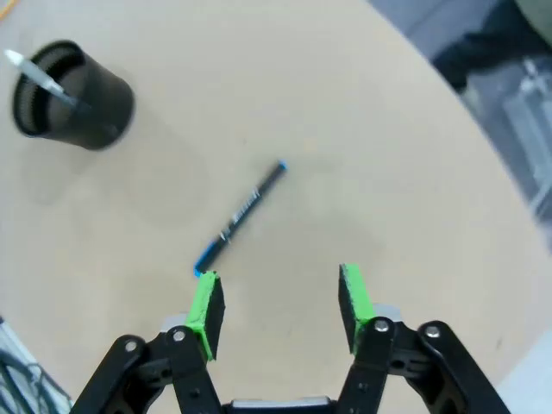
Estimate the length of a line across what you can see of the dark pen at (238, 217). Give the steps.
True size ≈ 13.3 cm
Endpoints: (194, 274), (284, 161)
Size in pixels = √((284 − 194)² + (274 − 161)²) = 144 px
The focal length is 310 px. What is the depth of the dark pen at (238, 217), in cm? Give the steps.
Depth = focal length × true size ÷ size in pixels = 310 × 13.3 ÷ 144 = 28.6 cm
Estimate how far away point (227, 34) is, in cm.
27.5
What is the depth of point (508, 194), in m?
0.293
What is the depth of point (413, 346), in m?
0.091
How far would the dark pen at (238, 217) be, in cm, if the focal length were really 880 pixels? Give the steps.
Depth = focal length × true size ÷ size in pixels = 880 × 13.3 ÷ 144 = 81.3 cm
